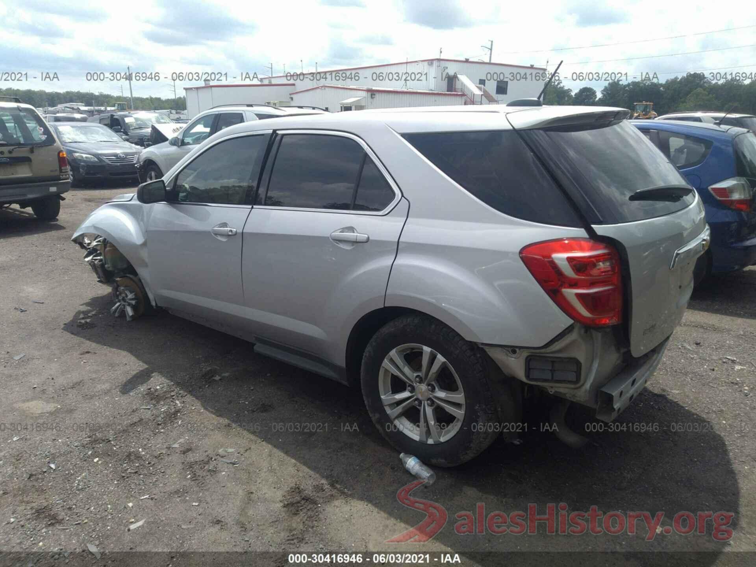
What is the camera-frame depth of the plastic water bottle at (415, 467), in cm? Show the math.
Opposite edges: (399, 454), (434, 482)
True span parallel to the image plane ≈ 23.6 cm
Apparent span = sqrt((434 - 399)^2 + (482 - 454)^2) = 45 px
Focal length ≈ 570 px
Depth = focal length * true span / apparent span = 570 * 23.6 / 45 = 298.9 cm
